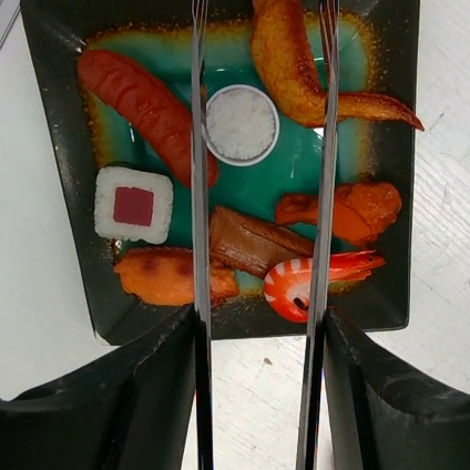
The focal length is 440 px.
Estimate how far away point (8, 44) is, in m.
0.253
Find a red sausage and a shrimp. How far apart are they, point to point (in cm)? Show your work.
Red sausage: pixel (109, 73), depth ~ 22.3 cm
Shrimp: pixel (286, 285), depth ~ 26.4 cm
Gap in the image plane ~ 14.5 cm
Depth gap = 26.4 - 22.3 = 4.1 cm
Straight-line distance = sqrt(gap in the image plane**2 + depth gap**2) = sqrt(14.5**2 + 4.1**2) = 15.1 cm
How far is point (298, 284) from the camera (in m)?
0.264
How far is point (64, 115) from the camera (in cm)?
24.3
